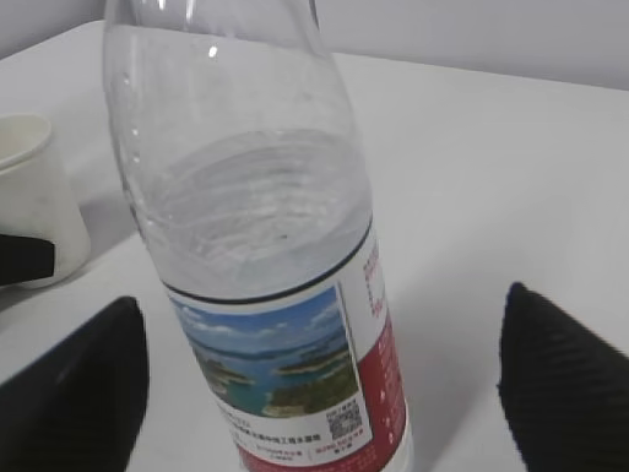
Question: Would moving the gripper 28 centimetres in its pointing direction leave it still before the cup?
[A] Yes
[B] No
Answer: [B]

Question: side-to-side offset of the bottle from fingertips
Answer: 1.2 centimetres to the left

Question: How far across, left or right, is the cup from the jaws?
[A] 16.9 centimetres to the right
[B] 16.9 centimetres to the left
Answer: [B]

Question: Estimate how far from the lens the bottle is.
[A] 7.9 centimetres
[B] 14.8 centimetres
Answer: [B]

